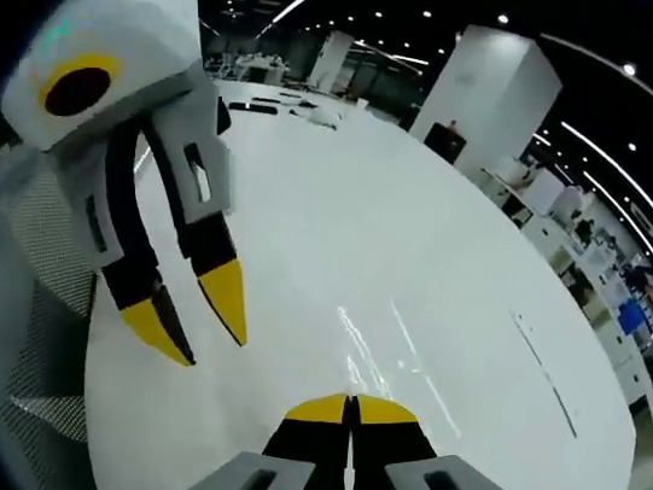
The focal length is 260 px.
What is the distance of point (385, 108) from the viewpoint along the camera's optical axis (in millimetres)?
3964

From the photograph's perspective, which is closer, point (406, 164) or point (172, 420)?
point (172, 420)

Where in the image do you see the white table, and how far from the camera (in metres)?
(360,191), 0.484 metres

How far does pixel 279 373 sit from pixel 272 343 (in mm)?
28

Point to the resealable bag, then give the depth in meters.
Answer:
(366, 342), 0.233 meters

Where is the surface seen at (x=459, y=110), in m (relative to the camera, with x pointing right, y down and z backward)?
(1.221, -1.328, -1.945)

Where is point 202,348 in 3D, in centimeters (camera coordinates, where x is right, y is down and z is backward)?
(-10.2, 8.0, -17.5)

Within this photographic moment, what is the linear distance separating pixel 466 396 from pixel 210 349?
26.2 cm

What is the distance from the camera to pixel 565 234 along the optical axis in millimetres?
1611

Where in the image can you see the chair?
[22, 324]

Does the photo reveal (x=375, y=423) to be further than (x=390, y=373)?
No

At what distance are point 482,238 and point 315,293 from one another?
1.688ft

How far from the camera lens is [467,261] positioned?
1.426 ft

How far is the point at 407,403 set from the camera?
0.626ft

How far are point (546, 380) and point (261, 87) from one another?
1535 mm

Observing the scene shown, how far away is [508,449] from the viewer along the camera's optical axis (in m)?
0.159

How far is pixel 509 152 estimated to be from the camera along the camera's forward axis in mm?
2006

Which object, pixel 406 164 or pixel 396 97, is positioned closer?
pixel 406 164

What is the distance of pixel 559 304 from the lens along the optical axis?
1.636 ft

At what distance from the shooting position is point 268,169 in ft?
1.405
